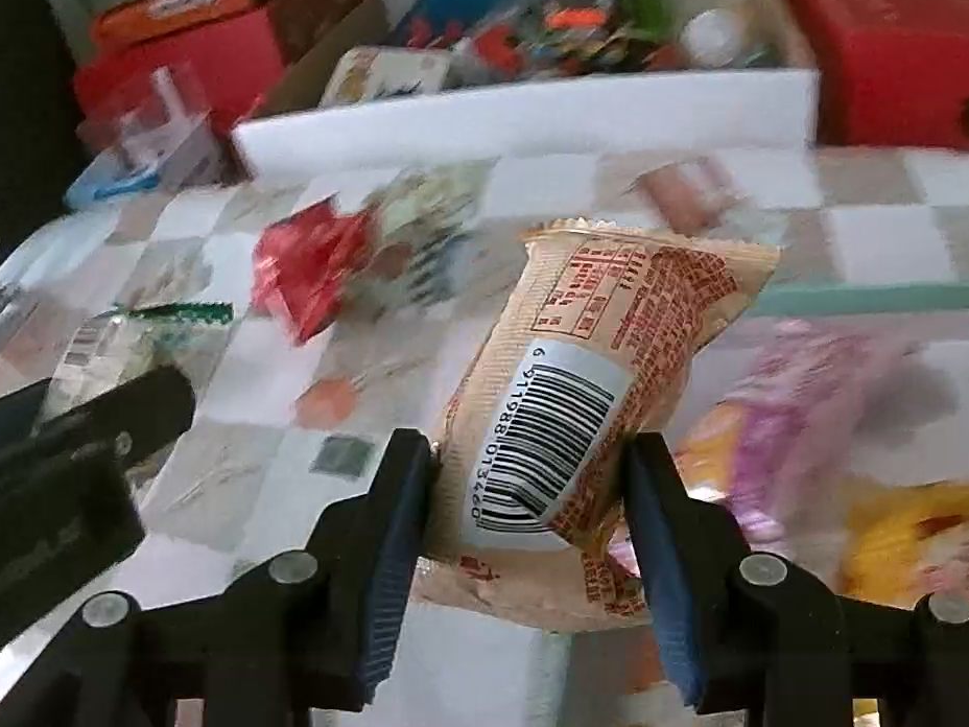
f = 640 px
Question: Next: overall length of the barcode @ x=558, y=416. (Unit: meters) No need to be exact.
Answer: 0.03

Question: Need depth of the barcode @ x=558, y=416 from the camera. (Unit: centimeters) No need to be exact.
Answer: 11

